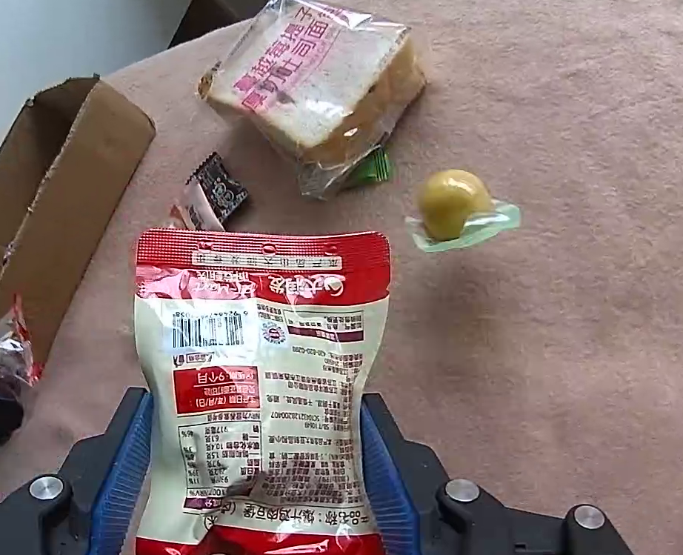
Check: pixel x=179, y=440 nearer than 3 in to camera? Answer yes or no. No
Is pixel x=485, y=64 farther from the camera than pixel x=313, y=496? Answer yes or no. Yes
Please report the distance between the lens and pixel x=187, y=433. Roughly 3.8 in
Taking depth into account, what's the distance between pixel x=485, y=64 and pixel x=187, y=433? Roughly 8.3 in
